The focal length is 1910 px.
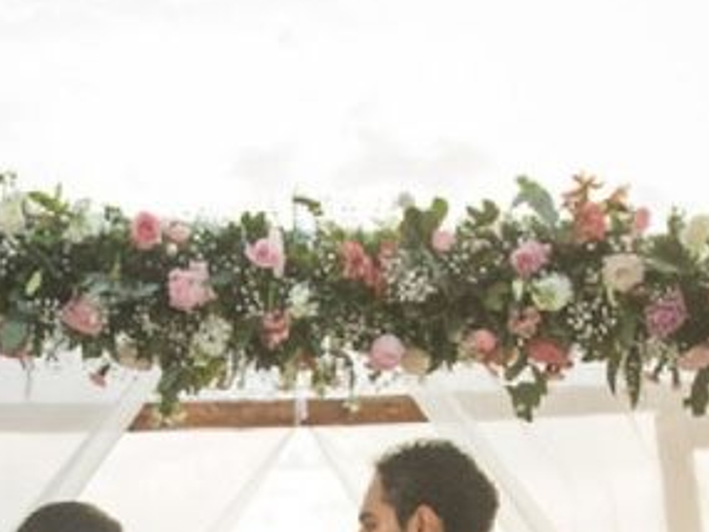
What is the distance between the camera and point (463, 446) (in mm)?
5188

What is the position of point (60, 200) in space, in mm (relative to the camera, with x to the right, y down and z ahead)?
(-739, -166, 4778)

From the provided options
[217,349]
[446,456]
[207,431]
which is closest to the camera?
[446,456]

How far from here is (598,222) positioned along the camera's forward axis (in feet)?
15.9

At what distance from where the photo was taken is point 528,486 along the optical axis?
5158 mm

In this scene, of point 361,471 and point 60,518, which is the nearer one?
point 60,518

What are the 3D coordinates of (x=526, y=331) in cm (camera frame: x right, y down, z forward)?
(43, 17, 486)

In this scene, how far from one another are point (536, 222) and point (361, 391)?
893mm

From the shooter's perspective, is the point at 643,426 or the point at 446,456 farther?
the point at 643,426

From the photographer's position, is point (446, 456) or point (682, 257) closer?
point (446, 456)

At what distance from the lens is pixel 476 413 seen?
5167mm

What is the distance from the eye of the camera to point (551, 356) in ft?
16.0

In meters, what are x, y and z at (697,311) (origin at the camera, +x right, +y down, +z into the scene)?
(0.87, 0.12, 4.92)

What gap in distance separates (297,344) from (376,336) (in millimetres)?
204

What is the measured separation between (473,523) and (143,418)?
6.98 ft

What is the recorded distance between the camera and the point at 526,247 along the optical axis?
15.8 feet

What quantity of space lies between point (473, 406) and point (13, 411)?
123cm

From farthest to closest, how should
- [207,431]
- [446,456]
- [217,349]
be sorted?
[207,431] > [217,349] > [446,456]

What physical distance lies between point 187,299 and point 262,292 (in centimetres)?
20

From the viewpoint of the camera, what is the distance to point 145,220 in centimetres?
476

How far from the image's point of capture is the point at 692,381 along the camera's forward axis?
5.09 m

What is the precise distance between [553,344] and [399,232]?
48 cm

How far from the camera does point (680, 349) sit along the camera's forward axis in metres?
4.95
